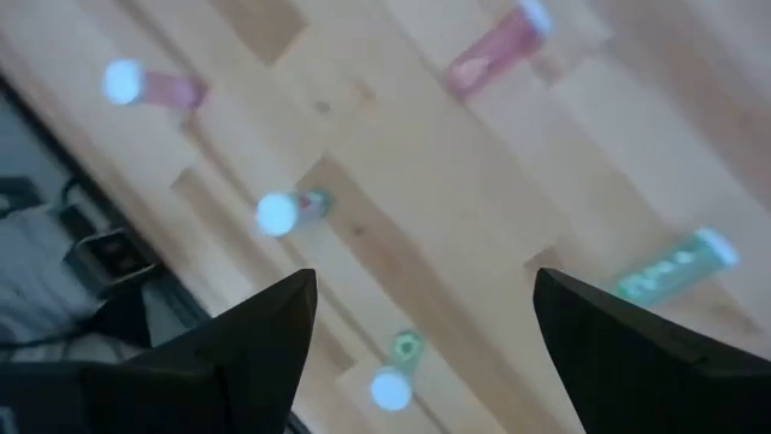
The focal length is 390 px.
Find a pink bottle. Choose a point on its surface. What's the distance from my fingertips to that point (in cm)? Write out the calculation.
Where the fingertips would meet: at (428, 285), depth ≈ 10.9 cm
Pink bottle: at (512, 41), depth ≈ 24.0 cm
Forward = object depth - fingertip depth = 24.0 - 10.9 = 13.1 cm
Right of the fingertips ≈ 6.5 cm
Down from the fingertips ≈ -12.9 cm
Straight-line distance = √(forward² + right² + down²) = √(13.1² + 6.5² + (-12.9)²) = 19.5 cm
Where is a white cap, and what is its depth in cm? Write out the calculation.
Pixel: (392, 385)
Edges: (392, 367), (392, 410)
Size in pixels = 410 - 367 = 43 px
Actual size ≈ 2.7 cm
Depth = focal length · actual size / size in pixels = 390 · 2.7 / 43 = 24.5 cm
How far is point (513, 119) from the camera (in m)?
0.252
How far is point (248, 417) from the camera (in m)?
0.067
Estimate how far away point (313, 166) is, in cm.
29.0
